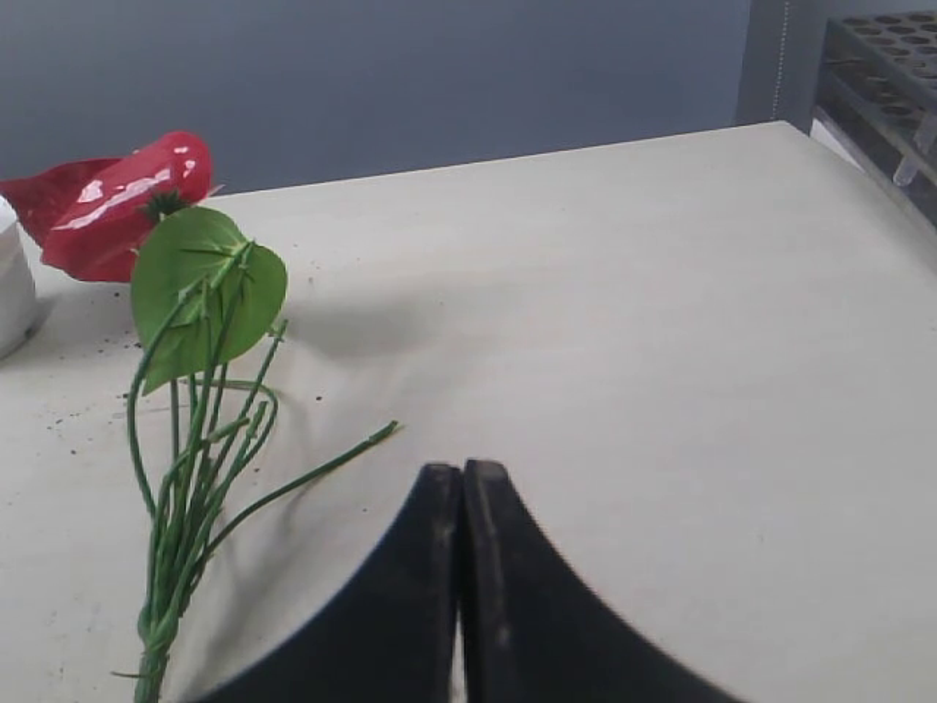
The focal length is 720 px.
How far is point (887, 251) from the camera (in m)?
0.474
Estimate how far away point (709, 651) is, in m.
0.268
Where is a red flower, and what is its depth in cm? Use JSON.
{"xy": [92, 211], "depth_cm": 42.1}
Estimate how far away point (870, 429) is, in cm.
34.9
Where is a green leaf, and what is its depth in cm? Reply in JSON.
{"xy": [196, 248], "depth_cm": 36.8}
